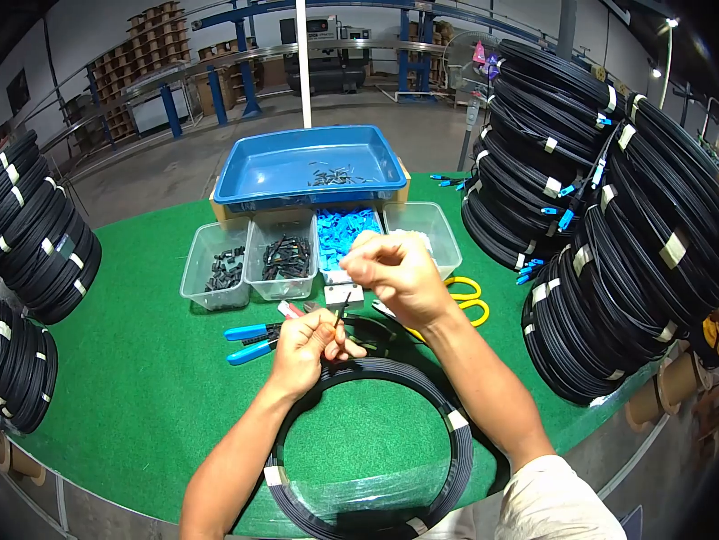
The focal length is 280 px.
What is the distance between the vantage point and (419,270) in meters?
0.244

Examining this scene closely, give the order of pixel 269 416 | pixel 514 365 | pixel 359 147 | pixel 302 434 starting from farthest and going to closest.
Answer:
pixel 359 147 → pixel 514 365 → pixel 302 434 → pixel 269 416

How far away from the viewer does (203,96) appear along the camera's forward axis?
339.9cm

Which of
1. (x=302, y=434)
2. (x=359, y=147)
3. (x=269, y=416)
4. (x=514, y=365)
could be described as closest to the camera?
(x=269, y=416)

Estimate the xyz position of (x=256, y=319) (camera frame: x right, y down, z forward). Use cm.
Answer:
(-17.1, 8.4, 43.6)

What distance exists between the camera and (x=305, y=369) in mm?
270

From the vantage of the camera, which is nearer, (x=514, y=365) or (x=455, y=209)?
(x=514, y=365)

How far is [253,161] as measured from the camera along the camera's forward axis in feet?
1.959

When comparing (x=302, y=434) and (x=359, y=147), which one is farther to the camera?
(x=359, y=147)

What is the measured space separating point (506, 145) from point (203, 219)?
69.8cm

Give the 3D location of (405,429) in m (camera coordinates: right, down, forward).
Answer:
(0.067, 0.218, 0.331)

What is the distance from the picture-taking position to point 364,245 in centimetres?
25.2

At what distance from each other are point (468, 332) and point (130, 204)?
2.541 meters

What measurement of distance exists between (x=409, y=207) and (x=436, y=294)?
0.395 m

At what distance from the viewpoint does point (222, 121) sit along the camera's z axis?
311.3 centimetres

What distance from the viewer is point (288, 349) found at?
0.275 m

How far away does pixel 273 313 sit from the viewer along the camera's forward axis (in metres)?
0.444

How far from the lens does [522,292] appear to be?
48.6 cm

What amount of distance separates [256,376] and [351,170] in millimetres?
436

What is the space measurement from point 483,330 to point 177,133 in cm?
442.5

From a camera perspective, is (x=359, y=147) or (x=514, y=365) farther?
(x=359, y=147)

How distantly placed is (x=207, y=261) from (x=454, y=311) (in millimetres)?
470

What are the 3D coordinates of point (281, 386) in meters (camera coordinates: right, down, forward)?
(-0.082, 0.125, 0.268)
